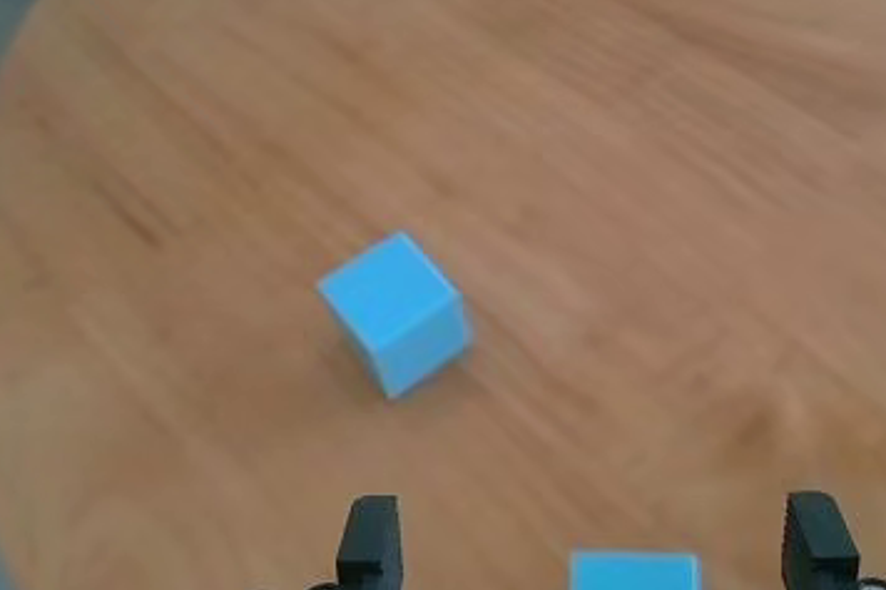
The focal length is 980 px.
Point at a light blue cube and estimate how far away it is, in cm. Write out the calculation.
Pixel: (401, 314)
Edges: (364, 254), (437, 366)
Apparent size = √((437 - 364)² + (366 - 254)²) = 134 px
Real size ≈ 4.0 cm
Depth = focal length × real size / apparent size = 980 × 4.0 / 134 = 29.3 cm
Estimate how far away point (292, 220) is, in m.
0.337
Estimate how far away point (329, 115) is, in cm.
36.2
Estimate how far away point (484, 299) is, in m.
0.313
